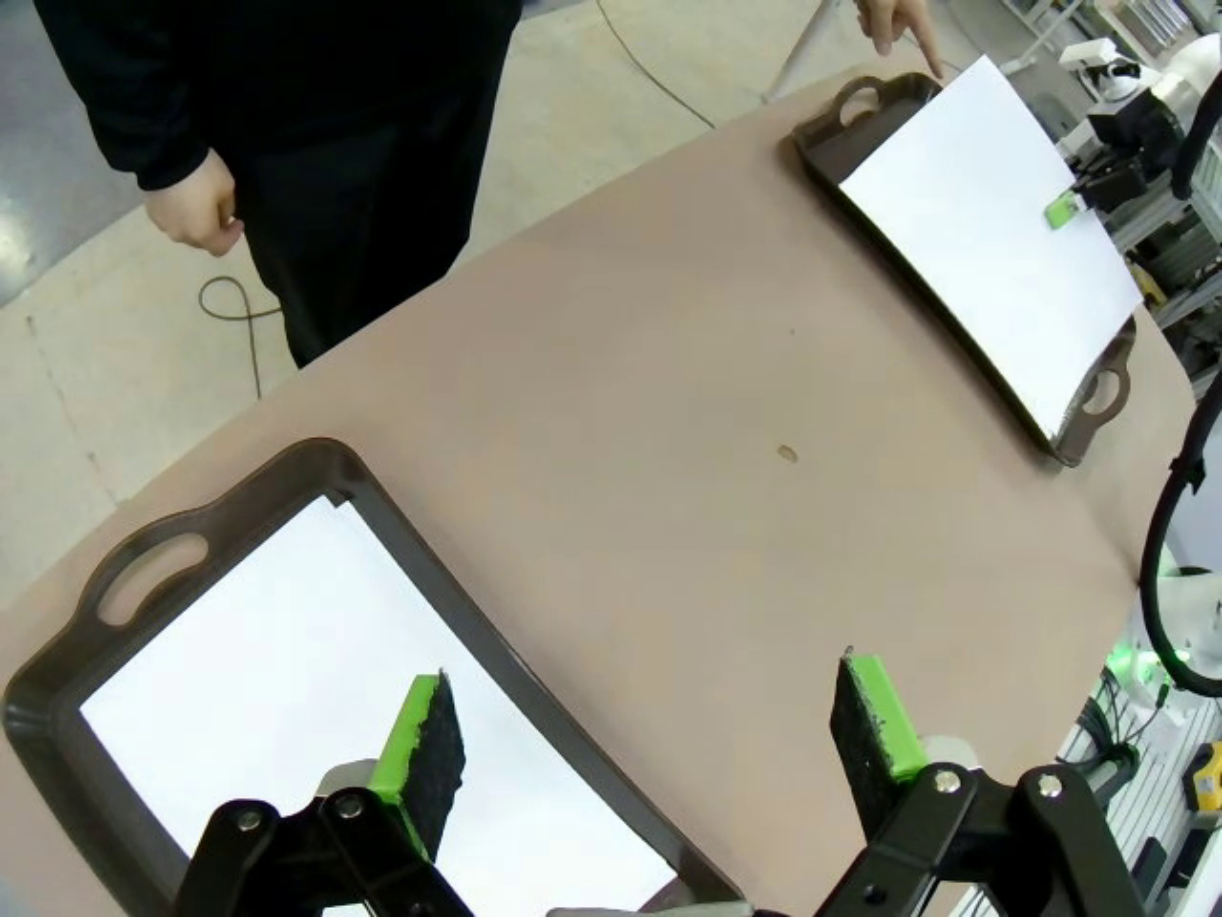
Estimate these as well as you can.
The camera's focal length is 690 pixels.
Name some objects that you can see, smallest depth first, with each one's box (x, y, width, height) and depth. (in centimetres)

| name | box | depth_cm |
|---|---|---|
| dark brown tray | [4, 439, 737, 478] | 29.0 |
| white paper sheet | [82, 499, 592, 418] | 35.1 |
| white paper sheet | [842, 59, 300, 377] | 51.3 |
| dark brown tray | [790, 73, 346, 395] | 60.5 |

